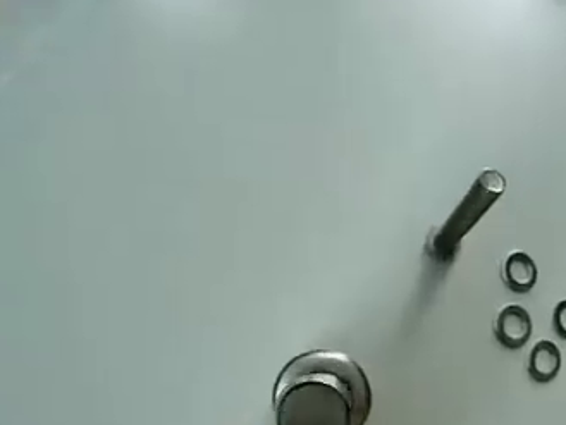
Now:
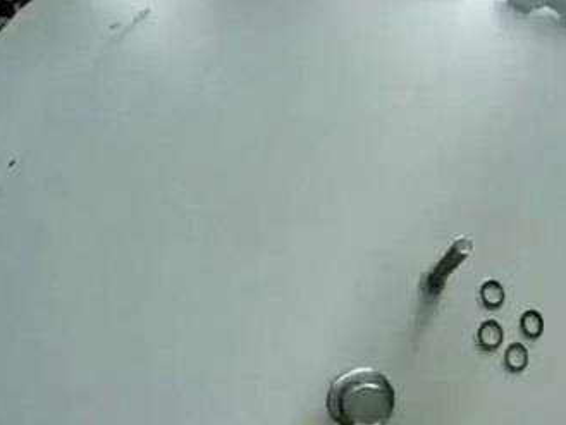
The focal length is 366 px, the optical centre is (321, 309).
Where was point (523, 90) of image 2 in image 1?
[564, 56]
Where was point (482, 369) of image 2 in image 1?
[501, 370]
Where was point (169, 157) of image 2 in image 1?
[146, 87]
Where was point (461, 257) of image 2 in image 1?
[490, 199]
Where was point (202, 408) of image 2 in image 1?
[131, 380]
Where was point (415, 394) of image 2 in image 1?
[409, 392]
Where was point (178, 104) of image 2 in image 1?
[168, 36]
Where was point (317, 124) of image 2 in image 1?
[318, 57]
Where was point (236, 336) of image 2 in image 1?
[181, 292]
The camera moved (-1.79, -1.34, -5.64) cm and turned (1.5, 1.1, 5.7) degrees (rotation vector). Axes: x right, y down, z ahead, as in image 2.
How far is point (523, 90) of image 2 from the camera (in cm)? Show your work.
In image 1: (564, 56)
Lens distortion: too large to triangulate
Depth by eye ~ 25.6 cm
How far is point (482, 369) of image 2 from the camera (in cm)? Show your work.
In image 1: (501, 370)
Lens distortion: too large to triangulate
Depth by eye ~ 20.9 cm
